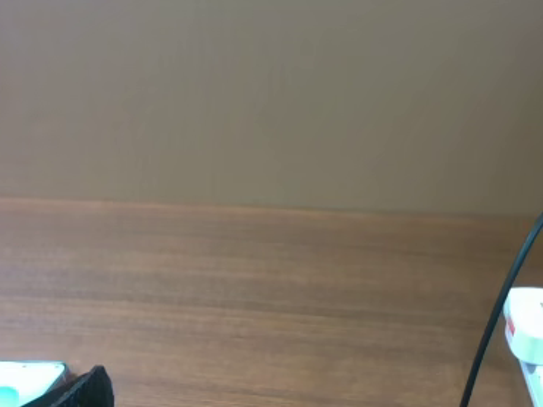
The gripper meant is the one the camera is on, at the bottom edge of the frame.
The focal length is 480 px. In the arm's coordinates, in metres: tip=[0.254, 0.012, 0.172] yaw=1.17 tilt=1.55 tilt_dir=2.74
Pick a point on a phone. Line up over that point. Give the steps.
Phone: at (6, 384)
Spot straight below the gripper: below the image
Error right in the image ≈ -0.239 m
Error up in the image ≈ 0.184 m
Image right, in the arm's axes = (cos(yaw), sin(yaw)) = (cos(1.17), sin(1.17)) = (0.390, 0.921)
Image up, in the arm's axes = (-sin(yaw), cos(yaw)) = (-0.921, 0.390)
Move = error right * image right + error up * image up = -0.239 * (0.390, 0.921) + 0.184 * (-0.921, 0.390) = (-0.263, -0.148) m
New position = tip + move = (0.254, 0.012) + (-0.263, -0.148) = (-0.009, -0.136) m
Distance to move = sqrt((-0.263)^2 + (-0.148)^2) = 0.302 m
Lined up to begin with (within 0.02 m)? 0.302 >= 0.02, so no
